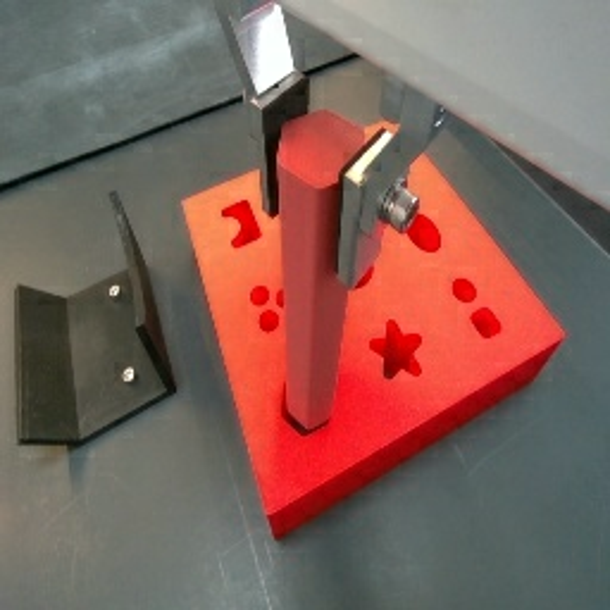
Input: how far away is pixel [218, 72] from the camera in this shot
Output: 48.9 cm
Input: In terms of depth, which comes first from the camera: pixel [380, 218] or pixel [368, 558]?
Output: pixel [380, 218]
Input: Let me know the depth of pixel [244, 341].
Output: 26.9 cm
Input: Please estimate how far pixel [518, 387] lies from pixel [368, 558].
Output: 15.4 cm
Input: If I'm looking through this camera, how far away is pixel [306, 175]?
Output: 12.0 cm
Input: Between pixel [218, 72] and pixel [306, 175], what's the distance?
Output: 43.3 cm
